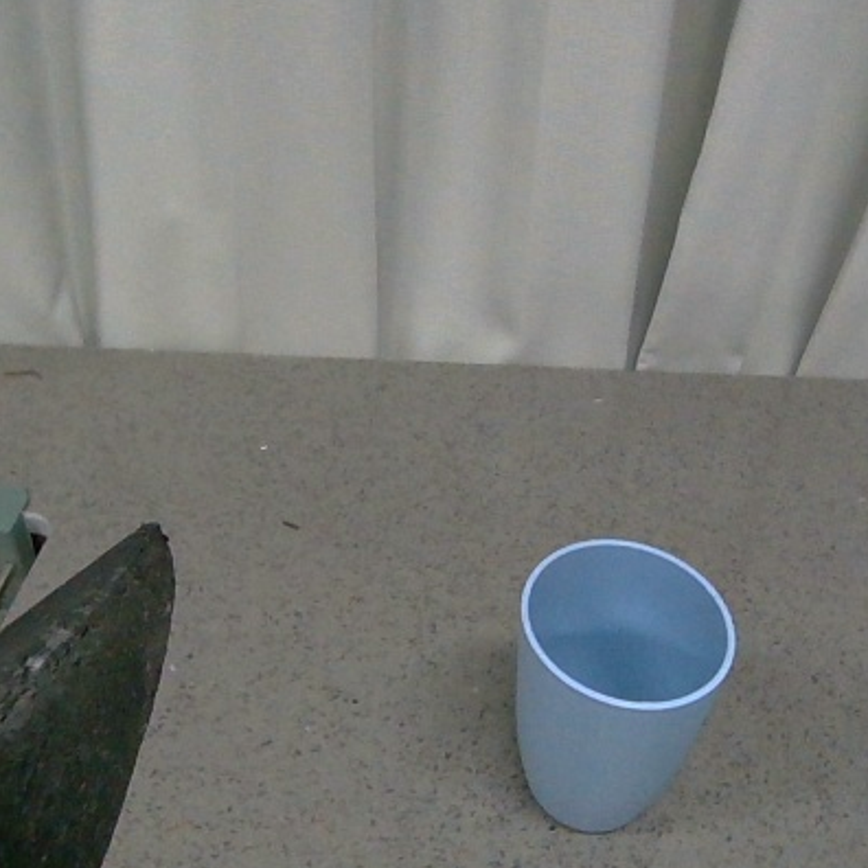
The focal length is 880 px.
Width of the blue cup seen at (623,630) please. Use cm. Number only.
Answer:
7.1
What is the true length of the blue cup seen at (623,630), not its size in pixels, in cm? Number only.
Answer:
11.2
